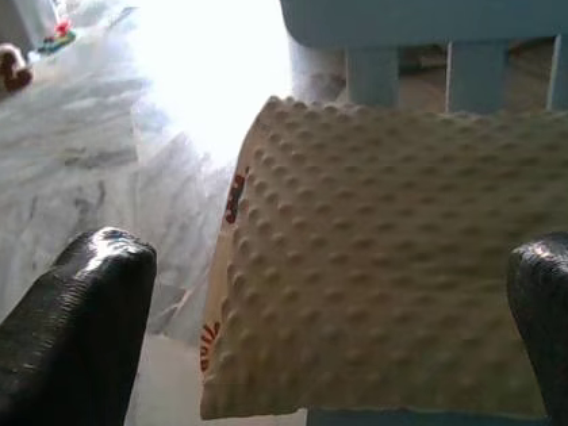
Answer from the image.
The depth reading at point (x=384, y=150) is 42.3 centimeters.
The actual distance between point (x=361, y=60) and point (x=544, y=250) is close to 42.7 centimeters.
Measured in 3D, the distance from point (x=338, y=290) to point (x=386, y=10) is 25.3 centimeters.
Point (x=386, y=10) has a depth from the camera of 46.5 centimeters.
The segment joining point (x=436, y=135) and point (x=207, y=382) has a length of 24.8 centimeters.
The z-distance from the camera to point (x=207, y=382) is 34.4 centimeters.
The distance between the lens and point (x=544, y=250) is 8.9 centimeters.
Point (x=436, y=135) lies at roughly 42.7 centimeters from the camera.
